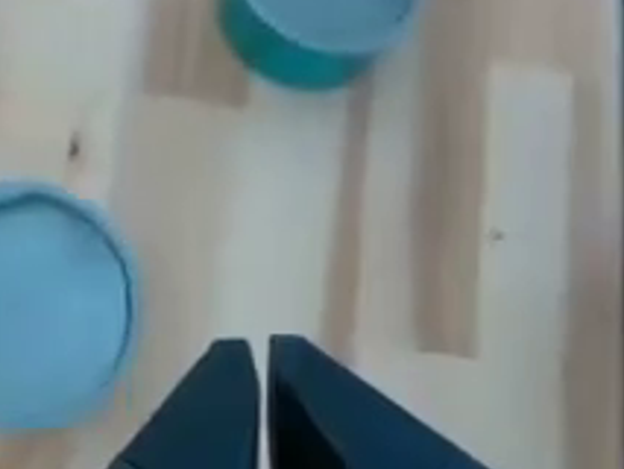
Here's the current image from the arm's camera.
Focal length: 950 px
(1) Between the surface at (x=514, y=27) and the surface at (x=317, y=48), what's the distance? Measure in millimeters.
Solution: 97 mm
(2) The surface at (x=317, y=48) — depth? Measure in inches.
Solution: 12.1 in
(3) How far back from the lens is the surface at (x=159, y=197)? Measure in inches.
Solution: 12.3 in
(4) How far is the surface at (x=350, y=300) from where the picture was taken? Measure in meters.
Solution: 0.323 m
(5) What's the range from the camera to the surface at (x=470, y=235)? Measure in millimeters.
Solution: 341 mm
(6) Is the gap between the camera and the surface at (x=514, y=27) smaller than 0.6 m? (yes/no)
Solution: Yes
